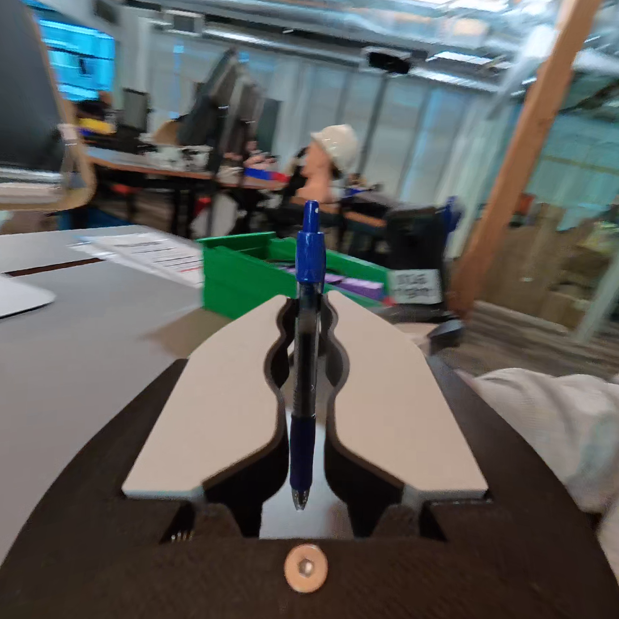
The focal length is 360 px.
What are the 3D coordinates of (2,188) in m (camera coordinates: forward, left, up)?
(0.346, 0.289, 0.112)

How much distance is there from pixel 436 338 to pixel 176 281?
516 millimetres

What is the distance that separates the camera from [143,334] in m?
0.436

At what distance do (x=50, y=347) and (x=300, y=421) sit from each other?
34.6cm

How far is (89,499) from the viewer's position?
6.1cm

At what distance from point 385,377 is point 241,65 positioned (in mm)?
1393

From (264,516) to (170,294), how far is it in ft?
1.337

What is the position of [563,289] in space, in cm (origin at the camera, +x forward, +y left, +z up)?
(414.8, -292.0, 20.8)

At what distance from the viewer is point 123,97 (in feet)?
10.400

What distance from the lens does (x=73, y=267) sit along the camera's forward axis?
57.5 cm

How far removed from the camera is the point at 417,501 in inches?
2.41

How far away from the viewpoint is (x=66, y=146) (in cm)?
43.0

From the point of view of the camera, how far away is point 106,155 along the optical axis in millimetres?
2510

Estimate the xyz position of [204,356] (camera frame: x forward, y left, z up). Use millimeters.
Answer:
(95, 28, -13)

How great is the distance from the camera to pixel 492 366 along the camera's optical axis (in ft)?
8.285

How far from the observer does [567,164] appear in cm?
499.2

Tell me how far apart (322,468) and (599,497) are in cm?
23.4
